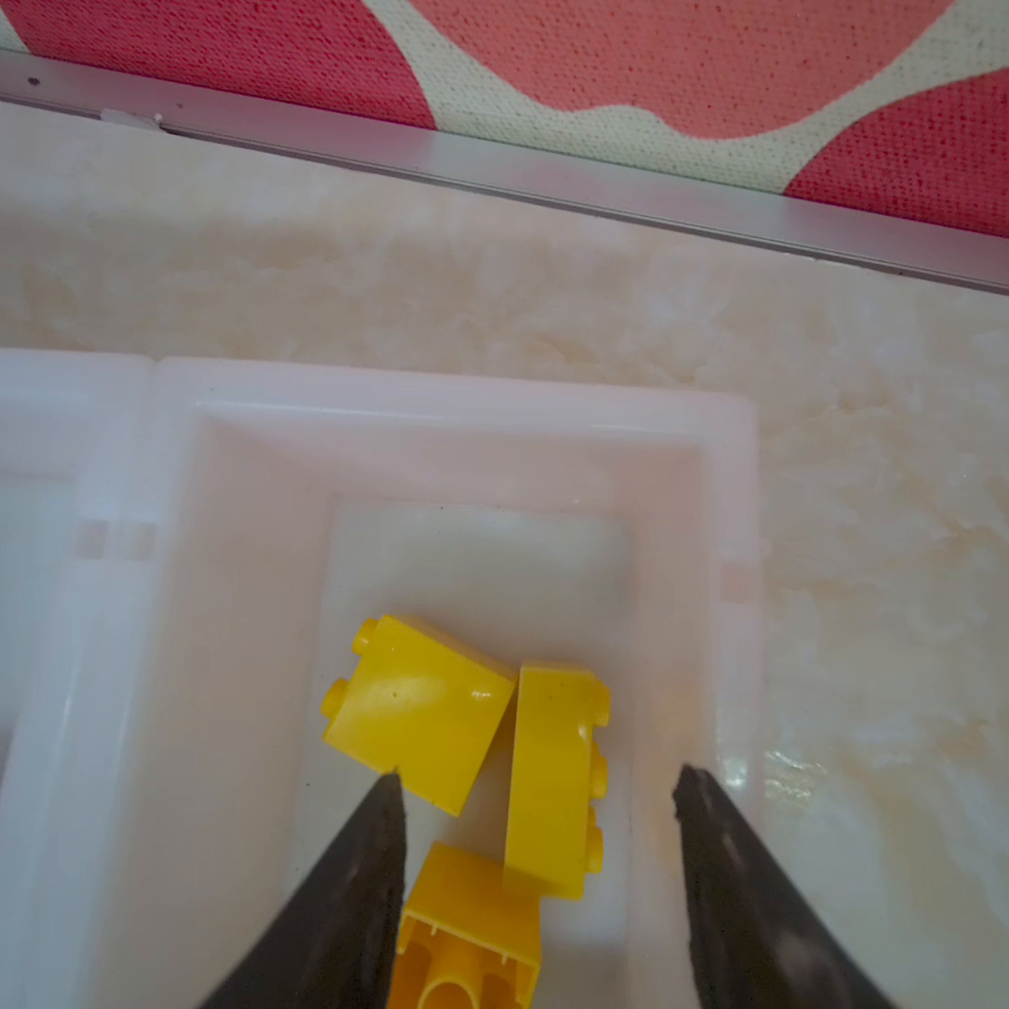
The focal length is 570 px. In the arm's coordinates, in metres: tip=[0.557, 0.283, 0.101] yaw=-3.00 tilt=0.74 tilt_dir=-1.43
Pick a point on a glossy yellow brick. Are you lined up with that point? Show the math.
Glossy yellow brick: pixel (418, 709)
Spot straight below the gripper: (536, 767)
Offset right in the picture ≈ -0.029 m
Offset up in the picture ≈ 0.012 m
Picture right, in the arm's axes = (cos(yaw), sin(yaw)) = (cos(-3.00), sin(-3.00)) = (-0.990, -0.141)
Picture up, in the arm's axes = (-sin(yaw), cos(yaw)) = (0.141, -0.990)
Move = offset right × picture right + offset up × picture up = -0.029 × (-0.990, -0.141) + 0.012 × (0.141, -0.990) = (0.030, -0.008) m
Goal = tip + move = (0.557, 0.283) + (0.030, -0.008) = (0.587, 0.275) m
Distance to move = √(0.030² + (-0.008)²) = 0.031 m
Lined up (within 0.02 m)? 0.031 ≥ 0.02, so no
